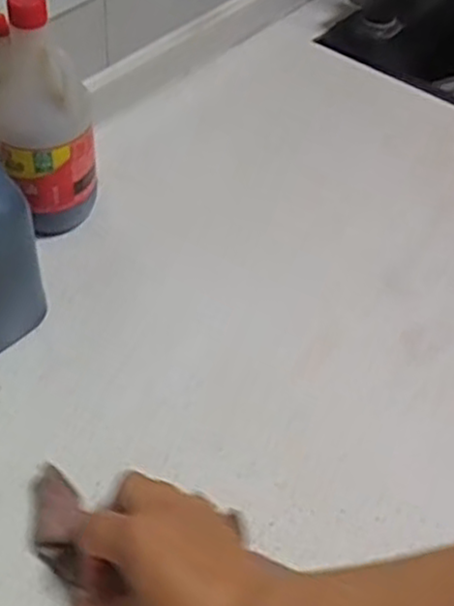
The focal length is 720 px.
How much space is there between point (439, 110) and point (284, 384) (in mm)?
438

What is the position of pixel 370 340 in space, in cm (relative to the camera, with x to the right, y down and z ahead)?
(12.2, 3.0, 64.2)

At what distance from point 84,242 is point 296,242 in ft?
0.666

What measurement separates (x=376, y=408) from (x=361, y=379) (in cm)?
2.7

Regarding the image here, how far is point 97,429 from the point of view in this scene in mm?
550

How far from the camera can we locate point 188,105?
806mm

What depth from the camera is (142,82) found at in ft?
2.569

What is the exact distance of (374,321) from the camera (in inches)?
25.79

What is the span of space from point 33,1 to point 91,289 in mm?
251

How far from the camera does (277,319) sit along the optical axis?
0.645 meters

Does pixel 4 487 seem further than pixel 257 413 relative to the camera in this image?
No

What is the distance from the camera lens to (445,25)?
1.098 metres

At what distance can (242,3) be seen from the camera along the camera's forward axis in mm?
897

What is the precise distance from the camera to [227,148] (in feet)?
2.552

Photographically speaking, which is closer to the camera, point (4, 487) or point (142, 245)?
point (4, 487)

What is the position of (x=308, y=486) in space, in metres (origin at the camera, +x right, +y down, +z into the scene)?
(0.056, 0.126, 0.541)

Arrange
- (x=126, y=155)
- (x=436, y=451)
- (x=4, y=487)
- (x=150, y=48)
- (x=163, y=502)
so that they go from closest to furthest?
(x=163, y=502) → (x=4, y=487) → (x=436, y=451) → (x=126, y=155) → (x=150, y=48)

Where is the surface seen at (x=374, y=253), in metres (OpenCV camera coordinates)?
(0.140, -0.049, 0.703)

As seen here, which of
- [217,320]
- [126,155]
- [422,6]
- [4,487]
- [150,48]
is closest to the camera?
[4,487]

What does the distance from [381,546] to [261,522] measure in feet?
0.264

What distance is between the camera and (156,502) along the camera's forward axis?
0.454 m
